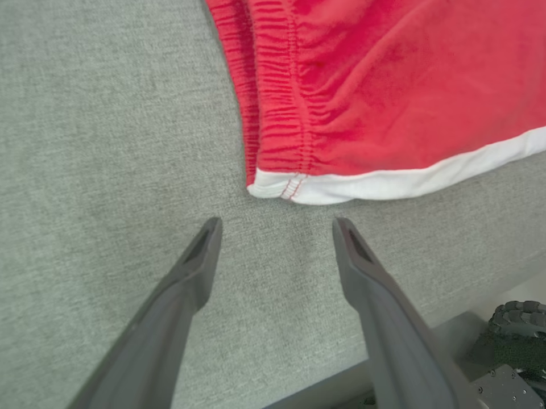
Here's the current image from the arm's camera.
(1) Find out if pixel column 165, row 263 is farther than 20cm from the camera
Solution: no
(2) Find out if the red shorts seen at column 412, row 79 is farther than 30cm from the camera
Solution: no
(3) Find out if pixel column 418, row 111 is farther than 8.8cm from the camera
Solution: yes
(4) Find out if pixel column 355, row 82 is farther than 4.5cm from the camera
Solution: yes
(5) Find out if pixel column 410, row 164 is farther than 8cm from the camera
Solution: yes
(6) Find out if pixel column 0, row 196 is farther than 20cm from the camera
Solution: no
